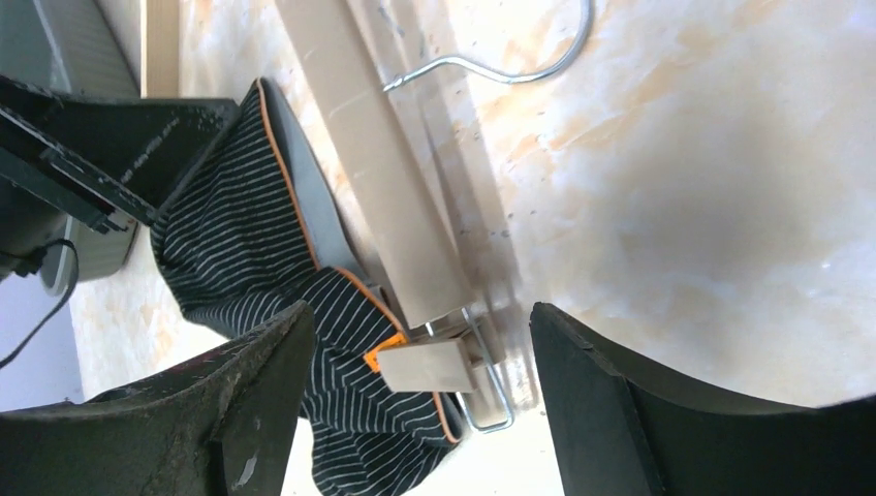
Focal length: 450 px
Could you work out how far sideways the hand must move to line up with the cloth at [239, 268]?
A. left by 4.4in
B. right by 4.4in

A

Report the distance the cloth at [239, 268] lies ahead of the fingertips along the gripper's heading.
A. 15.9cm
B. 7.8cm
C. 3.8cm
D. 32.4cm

B

